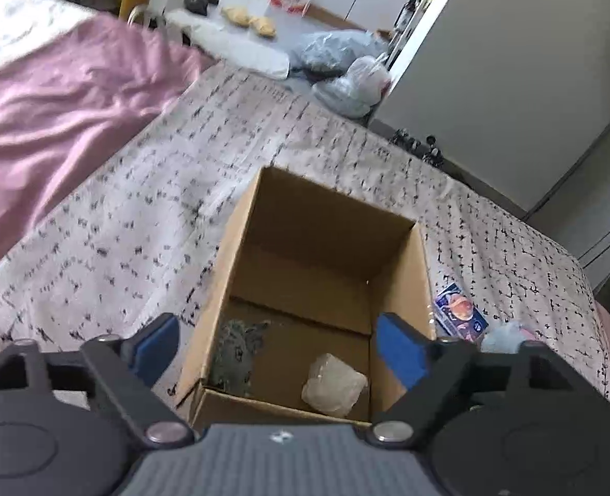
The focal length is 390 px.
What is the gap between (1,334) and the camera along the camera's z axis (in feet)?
0.686

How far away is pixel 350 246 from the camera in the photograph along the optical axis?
0.365 metres

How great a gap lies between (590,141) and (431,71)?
0.816 m

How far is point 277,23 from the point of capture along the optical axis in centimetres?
196.0

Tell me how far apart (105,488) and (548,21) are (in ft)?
5.395

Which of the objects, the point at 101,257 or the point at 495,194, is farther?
the point at 495,194

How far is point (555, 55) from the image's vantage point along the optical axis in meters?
1.138

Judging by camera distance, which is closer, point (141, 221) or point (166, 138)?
point (141, 221)

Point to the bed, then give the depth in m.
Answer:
[120, 211], 0.336 m

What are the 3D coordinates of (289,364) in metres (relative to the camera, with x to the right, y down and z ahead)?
(-0.012, 0.097, 0.308)

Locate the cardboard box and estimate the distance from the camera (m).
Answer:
(321, 243), 0.367 m

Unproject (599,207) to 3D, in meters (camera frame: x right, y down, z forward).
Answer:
(1.199, -0.141, 1.221)

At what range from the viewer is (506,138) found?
1.462 meters

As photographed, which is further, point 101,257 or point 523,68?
point 523,68

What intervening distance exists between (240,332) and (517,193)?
1763mm

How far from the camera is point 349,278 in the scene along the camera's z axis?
0.394 meters

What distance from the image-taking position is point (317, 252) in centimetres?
37.4

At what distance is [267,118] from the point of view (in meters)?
0.532

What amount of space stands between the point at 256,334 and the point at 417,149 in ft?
4.512
